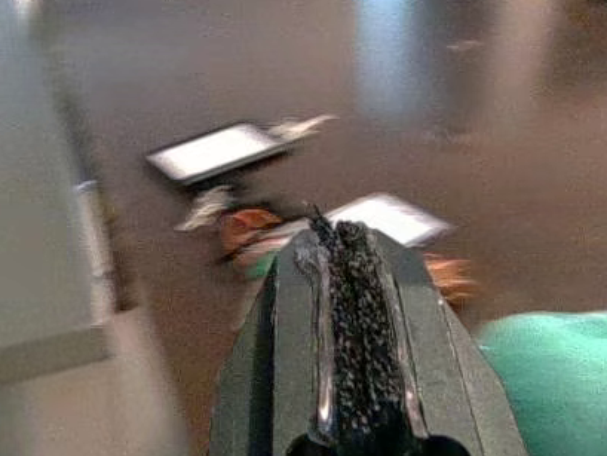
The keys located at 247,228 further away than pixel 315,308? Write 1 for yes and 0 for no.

1

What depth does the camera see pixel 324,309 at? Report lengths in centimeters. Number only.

8.4

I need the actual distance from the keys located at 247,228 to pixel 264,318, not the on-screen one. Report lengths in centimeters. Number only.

29.6

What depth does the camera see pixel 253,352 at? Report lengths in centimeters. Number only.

7.9

